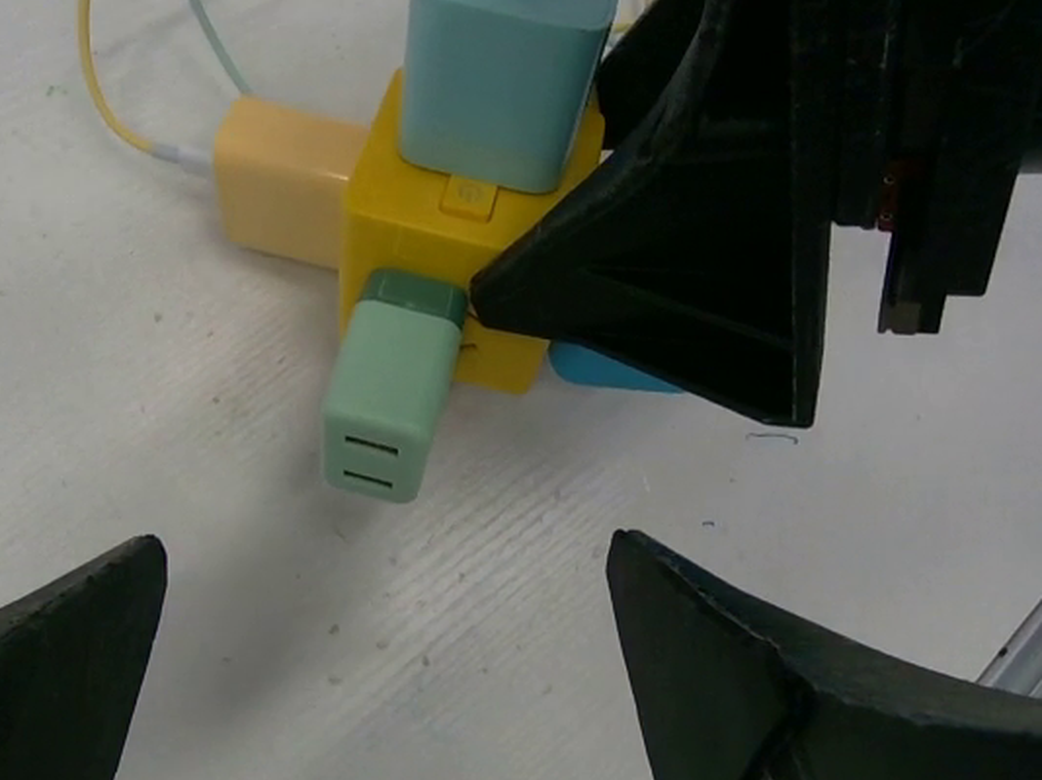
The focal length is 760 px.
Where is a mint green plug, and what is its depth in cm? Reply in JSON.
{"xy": [385, 402], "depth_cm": 16.7}
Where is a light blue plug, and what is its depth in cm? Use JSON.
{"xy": [502, 53], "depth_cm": 15.6}
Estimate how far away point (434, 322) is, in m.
0.18
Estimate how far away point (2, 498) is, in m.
0.22
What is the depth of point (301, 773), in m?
0.23
